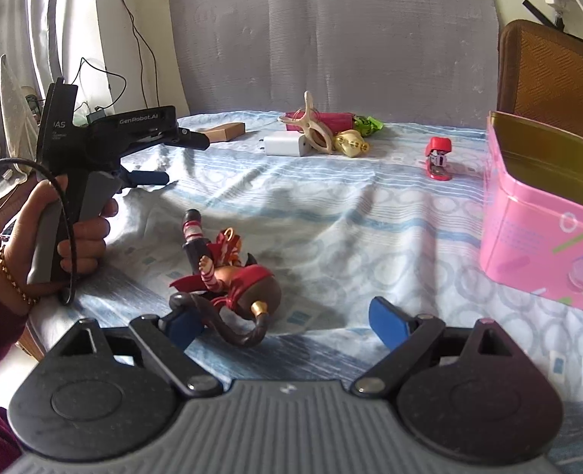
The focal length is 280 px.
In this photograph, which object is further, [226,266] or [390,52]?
[390,52]

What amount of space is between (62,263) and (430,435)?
25.1 cm

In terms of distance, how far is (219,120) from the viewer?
0.618 metres

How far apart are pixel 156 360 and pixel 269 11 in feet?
2.128

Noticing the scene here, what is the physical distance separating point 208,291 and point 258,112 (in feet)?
1.847

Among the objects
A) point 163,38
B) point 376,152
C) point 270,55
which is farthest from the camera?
point 163,38

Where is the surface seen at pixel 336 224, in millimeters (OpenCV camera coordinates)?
(35, -10, 218)

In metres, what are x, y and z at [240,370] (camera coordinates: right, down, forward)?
(-0.025, 0.067, 0.129)

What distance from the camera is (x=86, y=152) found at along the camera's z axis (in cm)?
18.3

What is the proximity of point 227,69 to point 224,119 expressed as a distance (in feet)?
0.444

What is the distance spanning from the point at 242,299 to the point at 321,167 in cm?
23.5

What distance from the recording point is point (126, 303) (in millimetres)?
174

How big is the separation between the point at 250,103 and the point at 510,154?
565 millimetres

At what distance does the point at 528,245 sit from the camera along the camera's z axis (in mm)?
126

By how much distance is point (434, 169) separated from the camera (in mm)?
297

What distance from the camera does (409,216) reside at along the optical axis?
217 mm

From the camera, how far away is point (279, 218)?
242mm

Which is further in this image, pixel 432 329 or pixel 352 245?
pixel 352 245

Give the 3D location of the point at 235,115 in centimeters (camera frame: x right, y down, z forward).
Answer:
(-13.0, -28.3, 61.1)

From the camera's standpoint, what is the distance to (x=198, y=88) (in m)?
0.659

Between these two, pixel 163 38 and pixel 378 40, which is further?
pixel 163 38

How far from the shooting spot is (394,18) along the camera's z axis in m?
0.372

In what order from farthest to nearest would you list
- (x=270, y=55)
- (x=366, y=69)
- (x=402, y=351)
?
1. (x=270, y=55)
2. (x=366, y=69)
3. (x=402, y=351)
